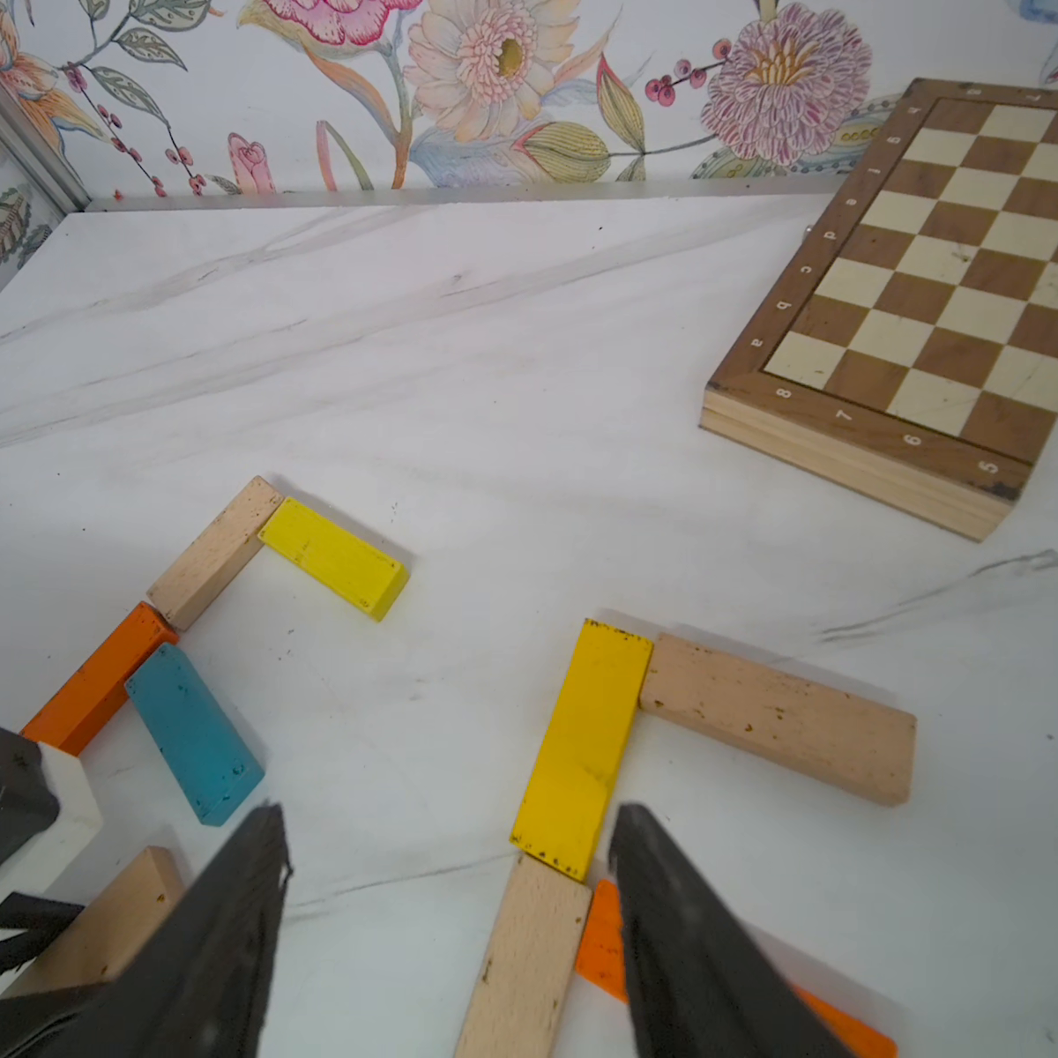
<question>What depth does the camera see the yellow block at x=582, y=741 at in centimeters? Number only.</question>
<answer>23.7</answer>
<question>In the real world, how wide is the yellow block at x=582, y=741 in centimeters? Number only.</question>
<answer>3.0</answer>
